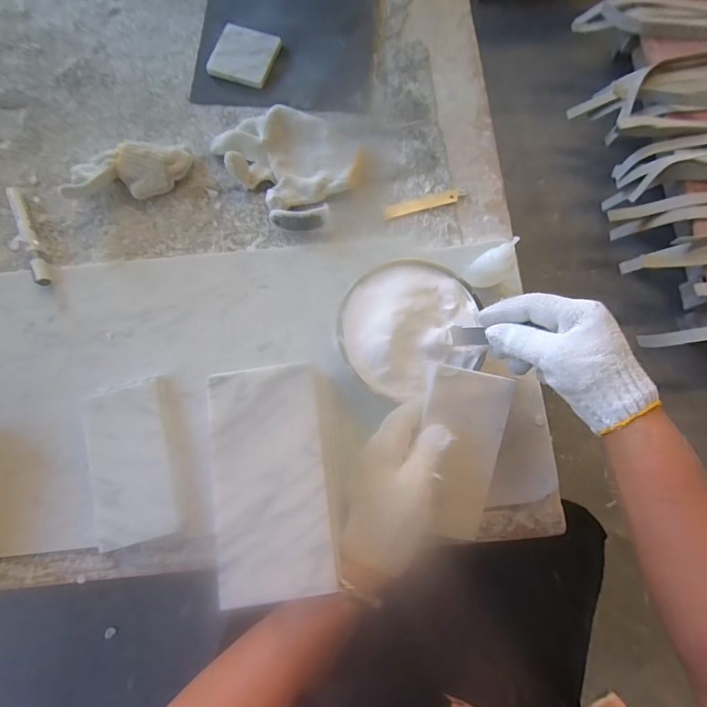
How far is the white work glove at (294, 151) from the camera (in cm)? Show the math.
Edge pixels: (210, 150), (359, 150)
Real size ≈ 17.7 cm
Size in pixels = 359 - 210 = 149 px
Focal length ≈ 390 px
Distance = focal length · real size / size in pixels = 390 · 17.7 / 149 = 46.3 cm
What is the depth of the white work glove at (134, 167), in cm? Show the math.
Edge pixels: (71, 168), (188, 172)
Real size ≈ 13.6 cm
Size in pixels = √((188 - 71)² + (172 - 168)²) = 117 px
Distance = focal length · real size / size in pixels = 390 · 13.6 / 117 = 45.3 cm
